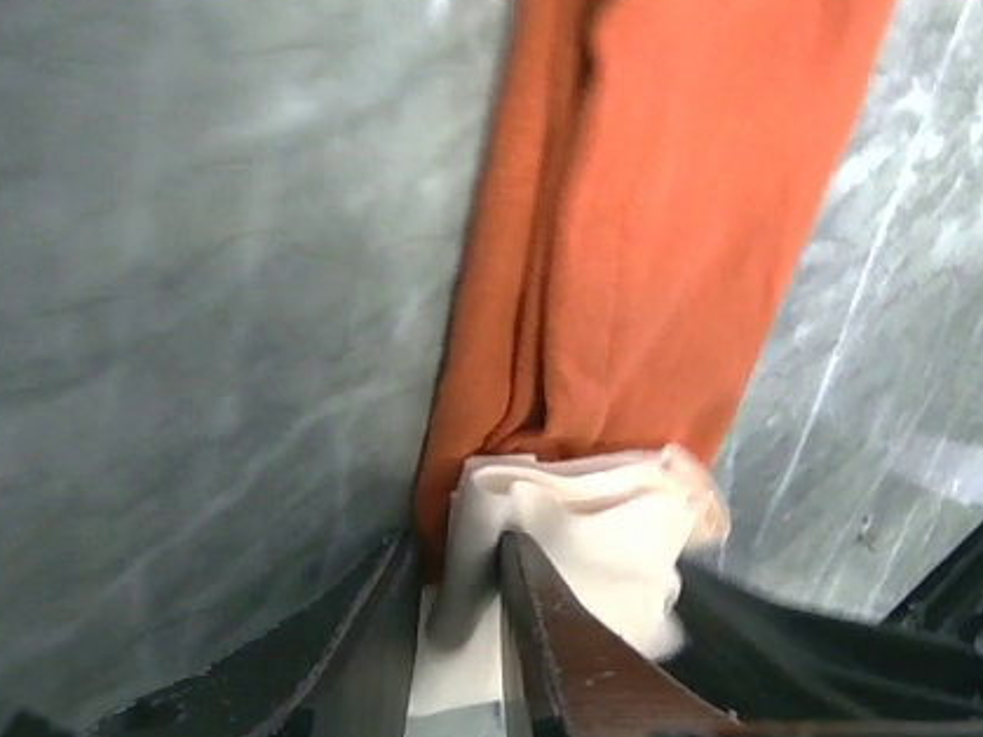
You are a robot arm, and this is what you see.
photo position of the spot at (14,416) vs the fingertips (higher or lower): Higher.
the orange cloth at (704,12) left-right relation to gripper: Right.
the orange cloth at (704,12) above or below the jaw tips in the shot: Above.
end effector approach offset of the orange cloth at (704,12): 5.6 cm.
